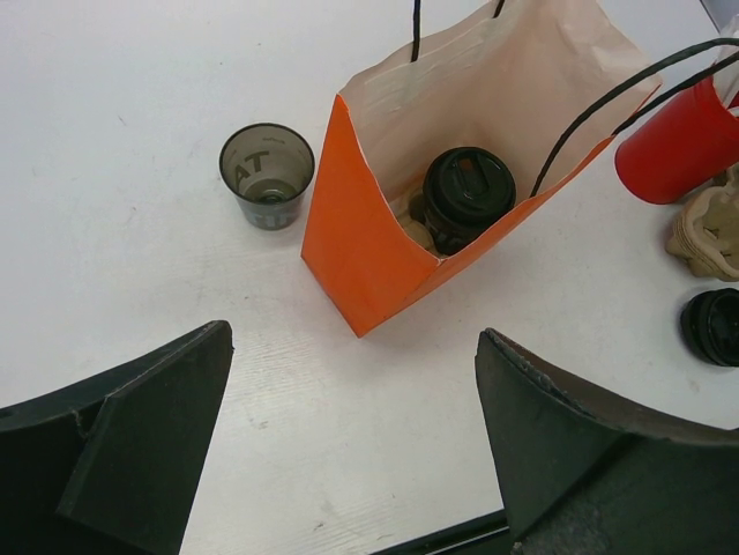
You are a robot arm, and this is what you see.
> Pixel <509, 65> — depth? Use cm. No need to be exact. Answer in a sentence.
It's 37 cm away.
> What's the camera depth reading for pixel <691, 32>? Use cm. No need to be exact. Tell me briefly.
Around 71 cm.
> how far away is pixel <545, 117> from the camera in this shot
Use cm. No need to be exact. Tell me briefly.
Roughly 38 cm from the viewpoint.
> What's the camera depth reading for pixel <267, 350>? Use cm. No need to be exact. Tell me briefly.
Roughly 46 cm from the viewpoint.
> Pixel <200, 186> — depth? Use cm. No need to be exact. Tell me briefly.
51 cm from the camera.
> What depth would a depth sensor at the camera report for pixel <590, 342>? Use cm. No need to be exact. Tell me briefly.
Estimated at 52 cm.
